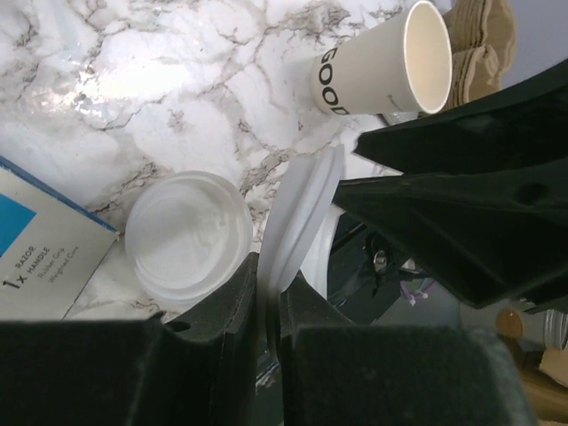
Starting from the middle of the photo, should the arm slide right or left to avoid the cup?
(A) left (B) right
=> (A) left
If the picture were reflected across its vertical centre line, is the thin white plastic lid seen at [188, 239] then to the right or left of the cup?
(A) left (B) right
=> (B) right
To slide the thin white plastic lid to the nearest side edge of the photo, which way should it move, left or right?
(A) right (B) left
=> (B) left
